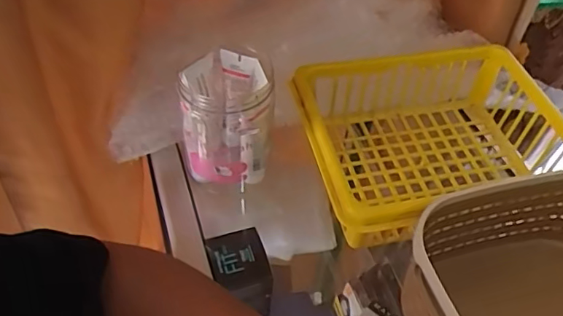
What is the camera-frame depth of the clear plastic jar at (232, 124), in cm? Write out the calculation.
Edge pixels: (222, 47), (222, 183)
Real span parallel to the image plane ~ 13.1 cm
Span in pixels = 183 - 47 = 136 px
Focal length ~ 530 px
Distance = focal length * real span / span in pixels = 530 * 13.1 / 136 = 51.1 cm
